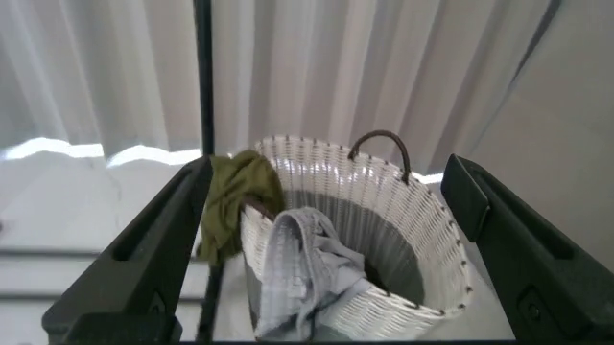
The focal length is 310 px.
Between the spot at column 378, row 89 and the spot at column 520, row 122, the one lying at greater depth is the spot at column 378, row 89.
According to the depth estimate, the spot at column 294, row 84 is 1.28 m from the camera.
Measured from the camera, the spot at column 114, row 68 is 1.22 m away.
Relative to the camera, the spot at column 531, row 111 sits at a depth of 1.01 m.
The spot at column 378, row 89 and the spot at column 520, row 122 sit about 0.53 m from each other.
